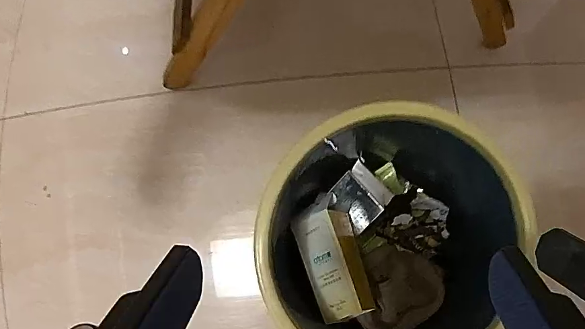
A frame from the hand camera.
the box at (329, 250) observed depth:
40.1 cm
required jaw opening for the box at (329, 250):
5.6 cm
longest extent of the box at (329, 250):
11.9 cm
